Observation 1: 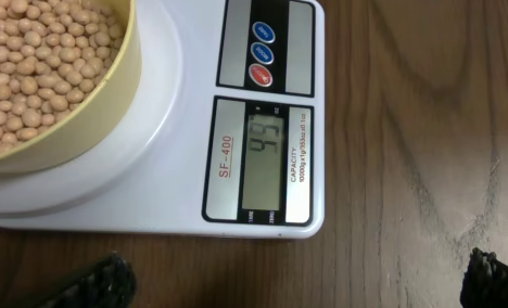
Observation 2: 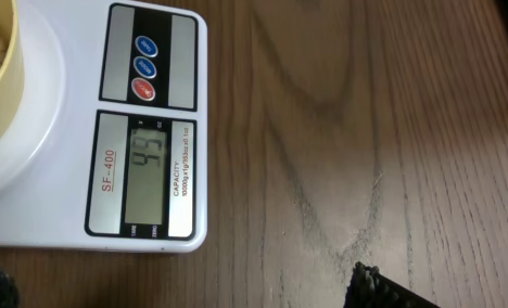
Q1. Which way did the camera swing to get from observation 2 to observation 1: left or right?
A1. left

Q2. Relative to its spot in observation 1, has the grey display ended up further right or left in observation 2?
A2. left

